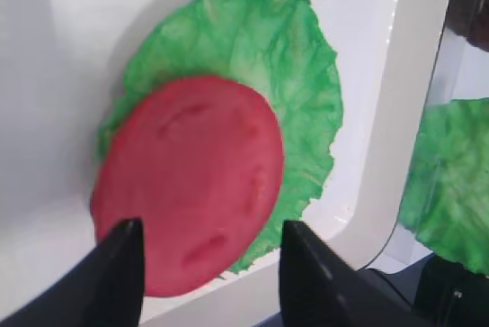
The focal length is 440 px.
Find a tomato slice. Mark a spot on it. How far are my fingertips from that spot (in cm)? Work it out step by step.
Where the fingertips would meet: at (214, 238), depth ≈ 12.1 cm
Tomato slice: at (191, 182), depth ≈ 14.4 cm
Ahead = object depth − fingertip depth = 14.4 − 12.1 = 2.3 cm
Right of the fingertips ≈ -0.7 cm
Down from the fingertips ≈ -1.3 cm
Distance = √(ahead² + right² + down²) = √(2.3² + (-0.7)² + (-1.3)²) = 2.7 cm
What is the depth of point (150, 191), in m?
0.142
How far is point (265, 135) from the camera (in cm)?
15.5
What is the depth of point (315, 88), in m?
0.193
